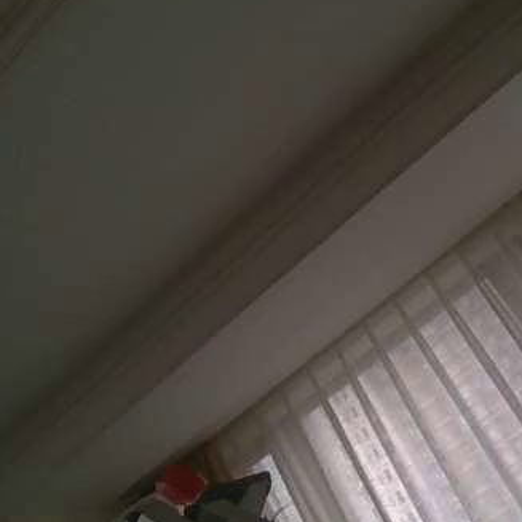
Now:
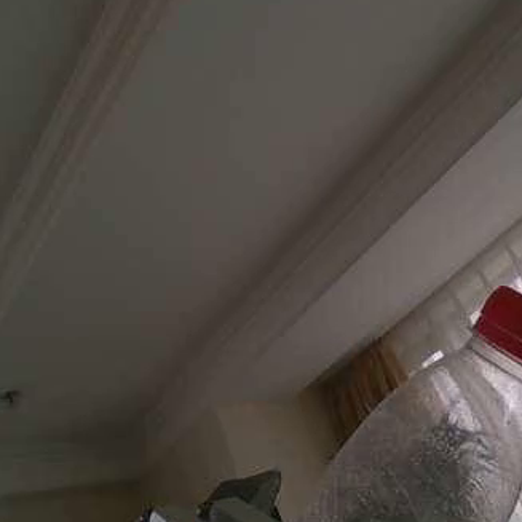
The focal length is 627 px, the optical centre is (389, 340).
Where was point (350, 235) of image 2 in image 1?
[177, 336]
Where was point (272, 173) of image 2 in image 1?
[95, 269]
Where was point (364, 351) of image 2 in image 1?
[189, 455]
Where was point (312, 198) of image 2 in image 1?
[138, 297]
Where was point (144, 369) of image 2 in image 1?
out of view
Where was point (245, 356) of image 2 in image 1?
[50, 460]
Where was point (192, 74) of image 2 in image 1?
[9, 164]
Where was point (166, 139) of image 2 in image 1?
out of view
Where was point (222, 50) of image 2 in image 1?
[46, 145]
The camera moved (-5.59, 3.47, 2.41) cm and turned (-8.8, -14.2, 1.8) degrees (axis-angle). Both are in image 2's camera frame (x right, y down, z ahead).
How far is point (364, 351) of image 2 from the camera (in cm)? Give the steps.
Same point in image 1: (189, 455)
Lens distortion: small
With the camera's turn undone = (189, 455) rotated by (8.8, 14.2, -1.8) degrees = (355, 358)
Disparity in x = 355 − 364 = -9 px, too small to triangulate
Depth by eye ≈ 336.0 cm
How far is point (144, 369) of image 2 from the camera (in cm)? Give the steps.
Same point in image 1: out of view, so can't triangulate
Depth by eye ≈ 294.1 cm
